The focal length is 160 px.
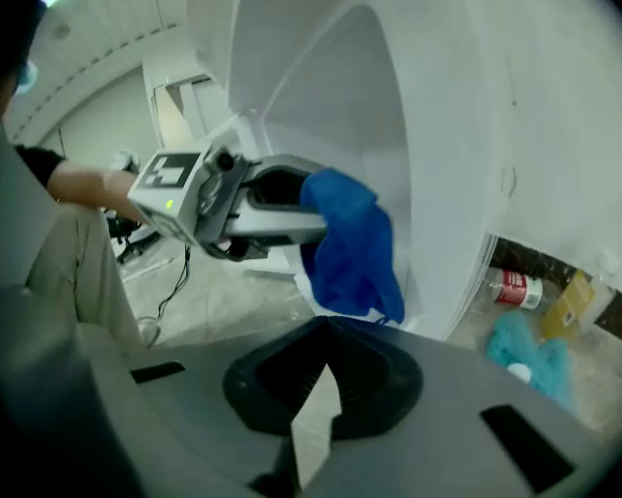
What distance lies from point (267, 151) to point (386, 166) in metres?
0.205

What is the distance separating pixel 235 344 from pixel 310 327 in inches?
1.82

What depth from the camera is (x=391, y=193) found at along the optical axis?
0.264 m

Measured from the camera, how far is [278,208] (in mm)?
135

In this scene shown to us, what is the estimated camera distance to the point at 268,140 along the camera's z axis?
22.1 centimetres

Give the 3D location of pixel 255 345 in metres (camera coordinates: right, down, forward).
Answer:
(-0.027, 0.046, 0.070)

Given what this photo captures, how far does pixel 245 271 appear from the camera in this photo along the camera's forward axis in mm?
548

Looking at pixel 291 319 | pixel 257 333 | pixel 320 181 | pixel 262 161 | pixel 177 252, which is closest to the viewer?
pixel 257 333

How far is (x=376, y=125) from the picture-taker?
0.212 metres

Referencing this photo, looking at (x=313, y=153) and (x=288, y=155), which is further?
(x=313, y=153)

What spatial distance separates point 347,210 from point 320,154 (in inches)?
7.99

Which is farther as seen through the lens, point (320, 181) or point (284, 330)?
point (320, 181)

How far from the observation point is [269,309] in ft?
1.253

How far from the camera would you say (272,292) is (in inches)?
16.92

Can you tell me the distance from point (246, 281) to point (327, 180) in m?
0.467

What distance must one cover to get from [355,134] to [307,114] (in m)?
0.099

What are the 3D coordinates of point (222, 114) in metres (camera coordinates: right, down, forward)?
(-0.374, -0.540, 0.500)

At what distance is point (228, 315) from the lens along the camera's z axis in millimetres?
395

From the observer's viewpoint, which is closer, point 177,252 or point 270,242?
point 270,242

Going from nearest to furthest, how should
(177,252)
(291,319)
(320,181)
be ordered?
(320,181)
(291,319)
(177,252)

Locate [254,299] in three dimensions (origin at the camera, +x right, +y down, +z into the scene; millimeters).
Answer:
(-153, 137, 424)

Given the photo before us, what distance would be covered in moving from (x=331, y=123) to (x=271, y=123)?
0.105 m

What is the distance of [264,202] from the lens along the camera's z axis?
0.176 metres
